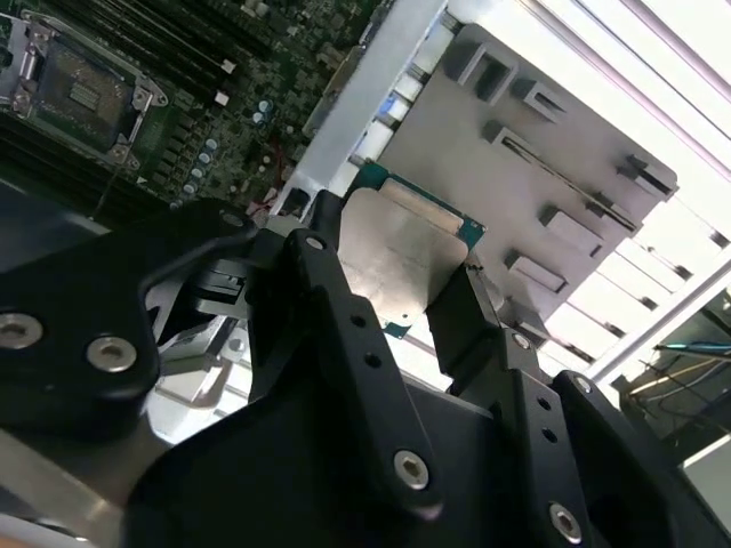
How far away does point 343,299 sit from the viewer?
0.298ft

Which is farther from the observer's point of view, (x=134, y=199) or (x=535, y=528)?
(x=134, y=199)

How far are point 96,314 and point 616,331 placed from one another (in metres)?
0.48

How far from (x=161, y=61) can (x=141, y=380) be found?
0.32 meters

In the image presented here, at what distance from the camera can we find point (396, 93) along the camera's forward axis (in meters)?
0.34

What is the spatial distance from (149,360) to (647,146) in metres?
0.41

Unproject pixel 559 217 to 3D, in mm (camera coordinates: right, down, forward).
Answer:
(159, -44, 367)

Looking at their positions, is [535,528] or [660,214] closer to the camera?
[535,528]

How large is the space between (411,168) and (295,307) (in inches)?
11.25

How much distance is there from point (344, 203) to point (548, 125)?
0.27 m

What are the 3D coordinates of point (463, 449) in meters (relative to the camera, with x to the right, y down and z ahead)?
(0.018, 0.032, 0.080)

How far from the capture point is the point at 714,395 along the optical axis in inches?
62.45

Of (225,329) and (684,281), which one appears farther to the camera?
(684,281)

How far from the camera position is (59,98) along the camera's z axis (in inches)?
12.61

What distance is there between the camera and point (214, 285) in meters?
0.10

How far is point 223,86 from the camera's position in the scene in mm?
303

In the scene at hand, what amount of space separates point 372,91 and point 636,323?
0.39m

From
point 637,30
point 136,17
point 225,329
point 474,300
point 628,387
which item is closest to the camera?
point 474,300

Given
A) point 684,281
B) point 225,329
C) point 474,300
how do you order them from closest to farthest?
point 474,300, point 225,329, point 684,281

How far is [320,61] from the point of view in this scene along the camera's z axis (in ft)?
1.03

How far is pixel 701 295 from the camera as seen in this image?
0.42 m

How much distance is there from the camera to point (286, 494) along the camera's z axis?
0.06 metres

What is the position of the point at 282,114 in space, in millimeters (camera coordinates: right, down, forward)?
(-59, -115, 329)
